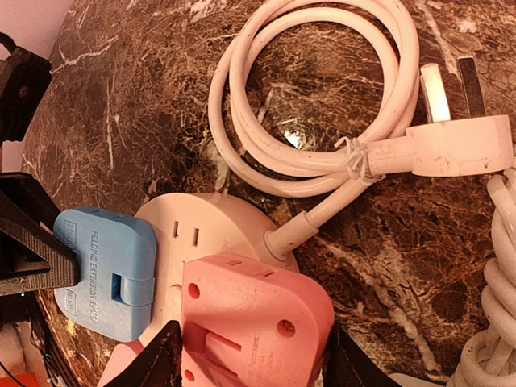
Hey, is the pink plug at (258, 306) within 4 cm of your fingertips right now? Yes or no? Yes.
